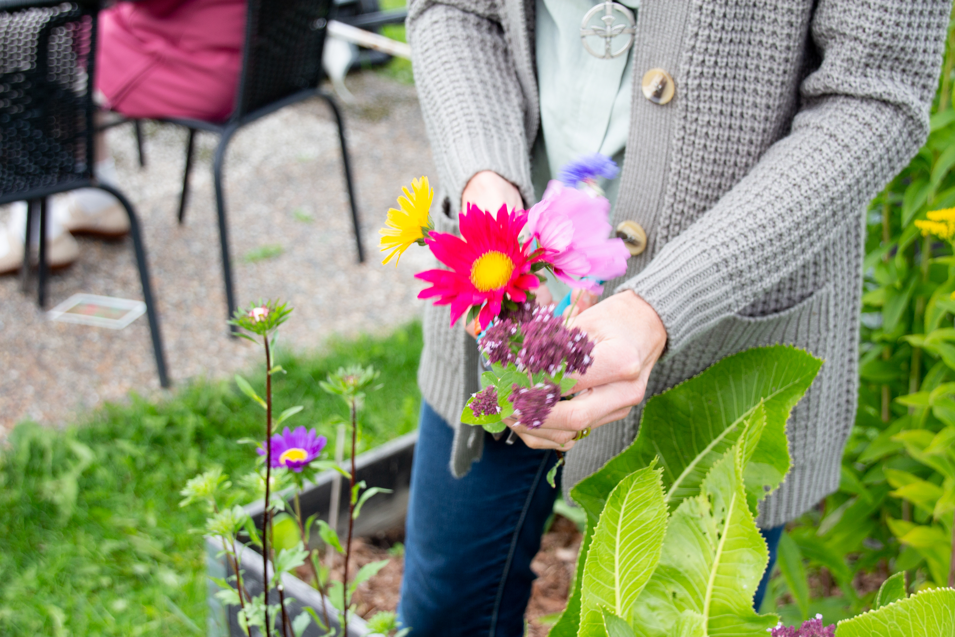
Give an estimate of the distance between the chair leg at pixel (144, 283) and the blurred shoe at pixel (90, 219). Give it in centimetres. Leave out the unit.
72.3
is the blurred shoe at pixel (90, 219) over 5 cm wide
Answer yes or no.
yes
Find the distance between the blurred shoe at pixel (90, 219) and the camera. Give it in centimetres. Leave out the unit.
286.5
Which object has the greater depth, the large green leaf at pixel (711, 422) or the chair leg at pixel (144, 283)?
chair leg
